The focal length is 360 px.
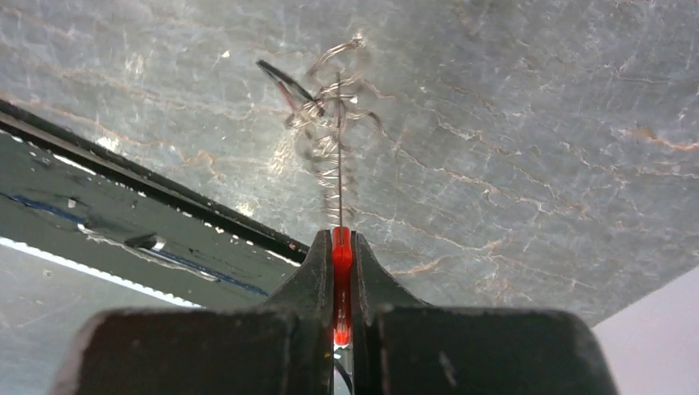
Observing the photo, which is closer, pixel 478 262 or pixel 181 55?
pixel 181 55

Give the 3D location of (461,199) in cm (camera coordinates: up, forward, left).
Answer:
(-0.1, 34.4, -10.9)

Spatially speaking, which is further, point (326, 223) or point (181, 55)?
point (326, 223)

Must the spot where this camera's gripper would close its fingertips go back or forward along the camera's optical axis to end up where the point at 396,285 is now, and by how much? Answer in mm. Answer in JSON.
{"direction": "back", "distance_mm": 58}

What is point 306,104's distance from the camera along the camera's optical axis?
0.916ft

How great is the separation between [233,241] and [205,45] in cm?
18.5

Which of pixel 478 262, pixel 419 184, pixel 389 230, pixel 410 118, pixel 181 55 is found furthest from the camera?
pixel 478 262

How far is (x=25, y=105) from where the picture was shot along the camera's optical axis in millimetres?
267

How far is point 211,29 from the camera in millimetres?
244

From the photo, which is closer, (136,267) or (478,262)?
(136,267)

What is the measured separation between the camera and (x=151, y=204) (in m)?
0.323

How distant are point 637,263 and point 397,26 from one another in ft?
1.313

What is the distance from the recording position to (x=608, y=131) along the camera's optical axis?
310mm

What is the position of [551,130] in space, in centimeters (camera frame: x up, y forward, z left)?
(5.9, 30.6, -17.7)

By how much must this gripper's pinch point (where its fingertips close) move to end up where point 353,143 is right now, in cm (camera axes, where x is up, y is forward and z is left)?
(6.4, 15.2, -0.6)

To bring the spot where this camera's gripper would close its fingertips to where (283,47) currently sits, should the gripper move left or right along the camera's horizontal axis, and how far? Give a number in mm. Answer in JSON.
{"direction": "left", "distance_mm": 44}

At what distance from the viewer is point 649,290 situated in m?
0.447

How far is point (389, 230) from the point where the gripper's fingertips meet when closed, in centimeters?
21.6

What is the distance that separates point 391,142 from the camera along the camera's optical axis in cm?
30.4

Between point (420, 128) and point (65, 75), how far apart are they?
271mm

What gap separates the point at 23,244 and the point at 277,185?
254mm

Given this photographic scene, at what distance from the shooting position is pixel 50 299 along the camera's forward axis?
382 millimetres

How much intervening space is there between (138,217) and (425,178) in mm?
270

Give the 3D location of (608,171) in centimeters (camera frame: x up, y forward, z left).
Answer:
(2.5, 33.5, -24.8)

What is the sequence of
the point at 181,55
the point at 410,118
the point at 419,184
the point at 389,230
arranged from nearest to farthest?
the point at 181,55 < the point at 410,118 < the point at 419,184 < the point at 389,230

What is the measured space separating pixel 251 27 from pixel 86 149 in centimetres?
17.4

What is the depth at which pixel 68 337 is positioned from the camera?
1.381 ft
